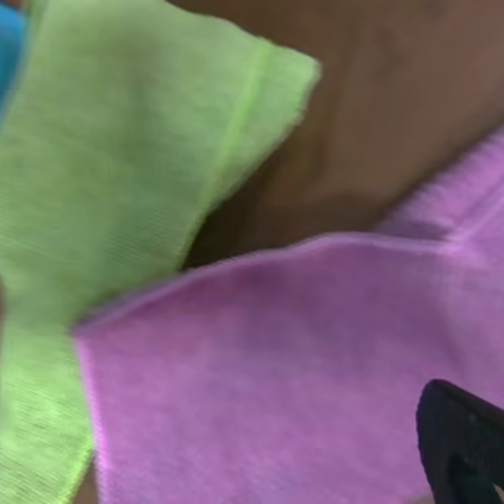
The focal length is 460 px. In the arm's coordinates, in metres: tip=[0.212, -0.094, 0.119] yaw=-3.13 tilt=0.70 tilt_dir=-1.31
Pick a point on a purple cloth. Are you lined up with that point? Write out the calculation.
Purple cloth: pixel (258, 368)
Where the gripper would land, going straight down: (245, 388)
Error right in the image: about 0.006 m
Error up in the image: about 0.009 m
Image right, in the arm's axes = (cos(yaw), sin(yaw)) = (cos(-3.13), sin(-3.13)) = (-1.000, -0.012)
Image up, in the arm's axes = (-sin(yaw), cos(yaw)) = (0.012, -1.000)
Move = error right * image right + error up * image up = 0.006 * (-1.000, -0.012) + 0.009 * (0.012, -1.000) = (-0.006, -0.009) m
Goal = tip + move = (0.212, -0.094) + (-0.006, -0.009) = (0.206, -0.103) m
Distance to move = sqrt((-0.006)^2 + (-0.009)^2) = 0.011 m
Lined up (within 0.02 m)? 0.011 < 0.02, so yes
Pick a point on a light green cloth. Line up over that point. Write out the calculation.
Light green cloth: pixel (158, 100)
Where the gripper would land, going straight down: (245, 388)
Error right in the image: about -0.033 m
Error up in the image: about 0.128 m
Image right, in the arm's axes = (cos(yaw), sin(yaw)) = (cos(-3.13), sin(-3.13)) = (-1.000, -0.012)
Image up, in the arm's axes = (-sin(yaw), cos(yaw)) = (0.012, -1.000)
Move = error right * image right + error up * image up = -0.033 * (-1.000, -0.012) + 0.128 * (0.012, -1.000) = (0.035, -0.128) m
Goal = tip + move = (0.212, -0.094) + (0.035, -0.128) = (0.247, -0.222) m
Distance to move = sqrt(0.035^2 + (-0.128)^2) = 0.133 m
Lined up before the move (within 0.02 m)? 0.133 >= 0.02, so no
